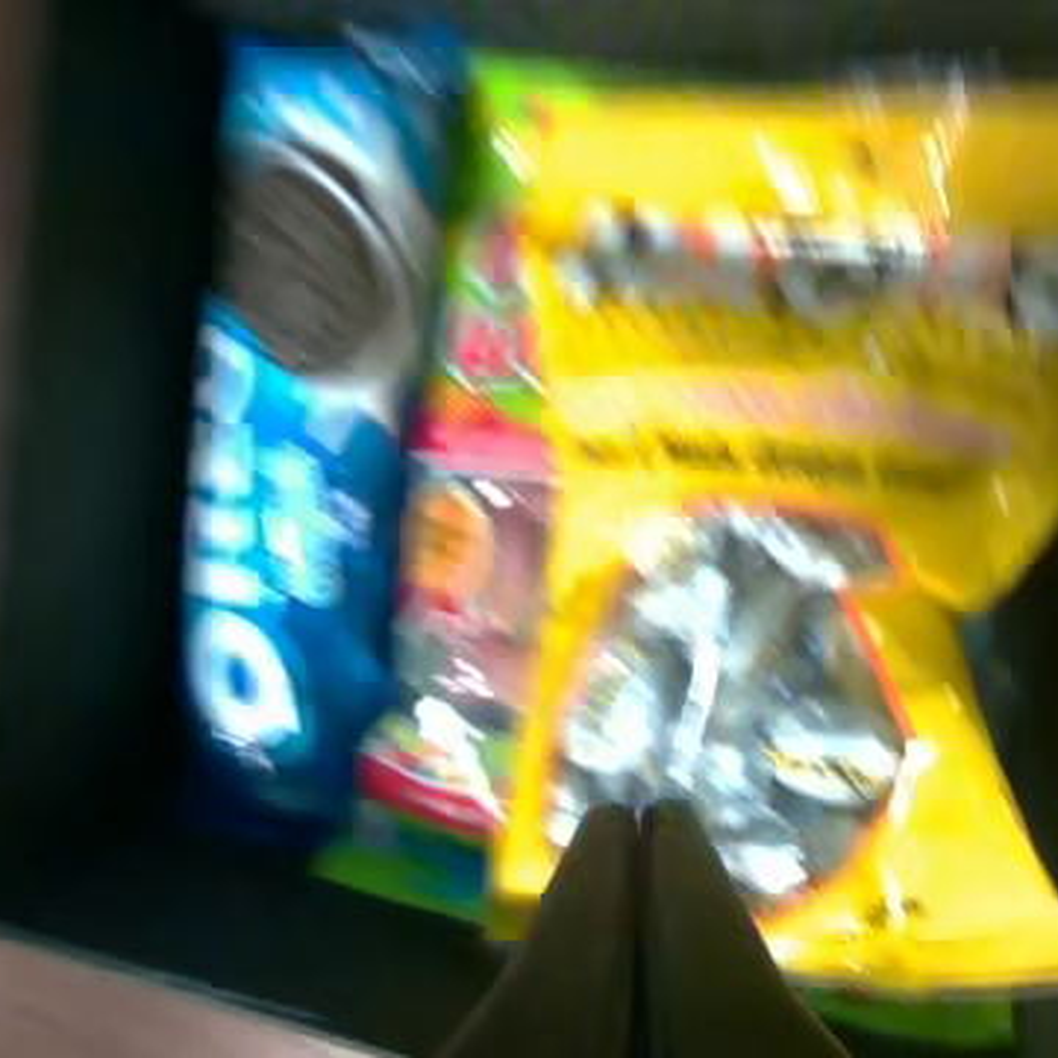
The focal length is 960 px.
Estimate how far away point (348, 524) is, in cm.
19.7
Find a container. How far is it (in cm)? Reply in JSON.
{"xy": [201, 912], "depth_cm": 18.3}
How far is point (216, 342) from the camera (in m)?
0.19
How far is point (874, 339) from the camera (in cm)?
15.1
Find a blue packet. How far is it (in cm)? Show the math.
Pixel: (345, 104)
Edge pixels: (197, 416), (402, 438)
Apparent size = √((402 − 197)² + (438 − 416)²) = 206 px
True size ≈ 4.1 cm
Depth = focal length × true size / apparent size = 960 × 4.1 / 206 = 19.1 cm
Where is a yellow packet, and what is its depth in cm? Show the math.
Pixel: (865, 283)
Edge pixels: (839, 979), (879, 99)
Apparent size = √((879 − 839)² + (979 − 99)²) = 881 px
True size ≈ 14.8 cm
Depth = focal length × true size / apparent size = 960 × 14.8 / 881 = 16.1 cm
